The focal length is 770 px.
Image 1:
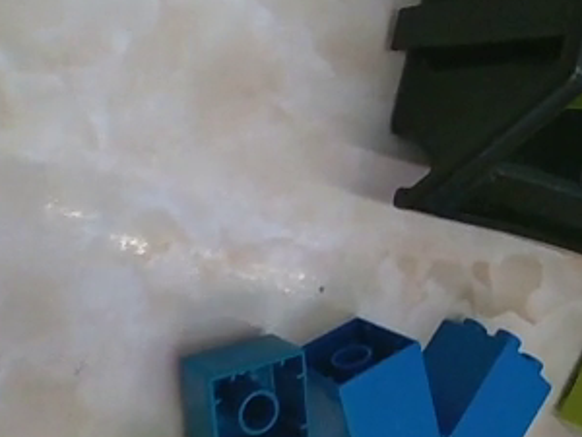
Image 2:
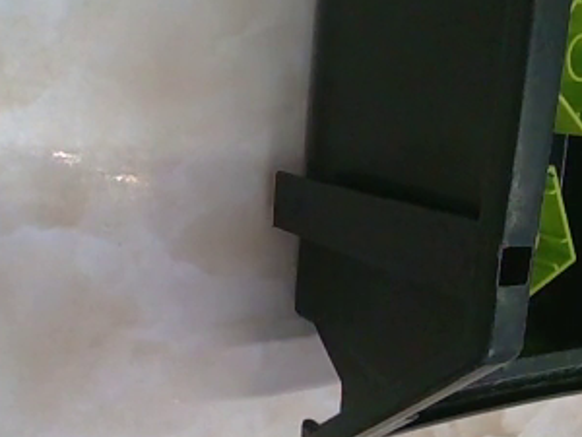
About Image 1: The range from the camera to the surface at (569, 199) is 24.5 cm.
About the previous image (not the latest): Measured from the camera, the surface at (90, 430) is 21.6 cm away.
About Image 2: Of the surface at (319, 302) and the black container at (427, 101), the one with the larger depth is the surface at (319, 302).
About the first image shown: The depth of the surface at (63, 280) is 20.6 cm.
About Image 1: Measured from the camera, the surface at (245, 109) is 22.9 cm away.
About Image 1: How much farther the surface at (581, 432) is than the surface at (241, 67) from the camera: 9.4 cm.
